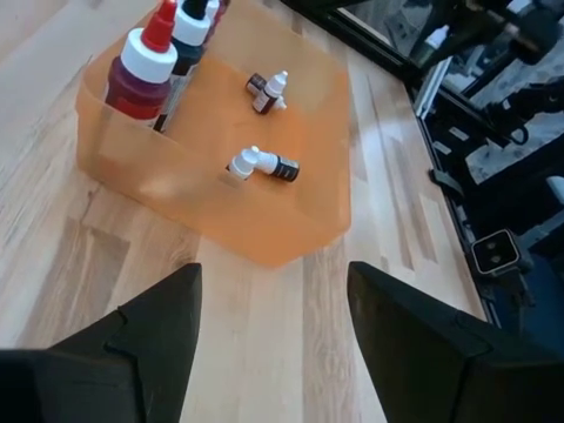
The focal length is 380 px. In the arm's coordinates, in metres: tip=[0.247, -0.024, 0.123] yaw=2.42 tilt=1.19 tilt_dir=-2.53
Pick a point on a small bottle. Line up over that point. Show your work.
Small bottle: pixel (270, 93)
Spot straight below the gripper: (139, 409)
Gap right in the image ≈ 0.063 m
Gap up in the image ≈ 0.292 m
Image right, in the arm's axes = (cos(yaw), sin(yaw)) = (cos(2.42), sin(2.42)) = (-0.751, 0.661)
Image up, in the arm's axes = (-sin(yaw), cos(yaw)) = (-0.661, -0.751)
Move = gap right * image right + gap up * image up = 0.063 * (-0.751, 0.661) + 0.292 * (-0.661, -0.751) = (-0.240, -0.178) m
Target = tip + move = (0.247, -0.024) + (-0.240, -0.178) = (0.007, -0.202) m
Distance to move = sqrt((-0.240)^2 + (-0.178)^2) = 0.299 m
Lined up before moving (within 0.02 m)? 0.299 >= 0.02, so no
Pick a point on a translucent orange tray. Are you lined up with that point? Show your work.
Translucent orange tray: pixel (270, 217)
Spot straight below the gripper: (139, 409)
Gap right in the image ≈ 0.046 m
Gap up in the image ≈ 0.103 m
Image right, in the arm's axes = (cos(yaw), sin(yaw)) = (cos(2.42), sin(2.42)) = (-0.751, 0.661)
Image up, in the arm's axes = (-sin(yaw), cos(yaw)) = (-0.661, -0.751)
Move = gap right * image right + gap up * image up = 0.046 * (-0.751, 0.661) + 0.103 * (-0.661, -0.751) = (-0.103, -0.047) m
Target = tip + move = (0.247, -0.024) + (-0.103, -0.047) = (0.144, -0.071) m
Distance to move = sqrt((-0.103)^2 + (-0.047)^2) = 0.113 m
Lined up (within 0.02 m)? 0.113 >= 0.02, so no
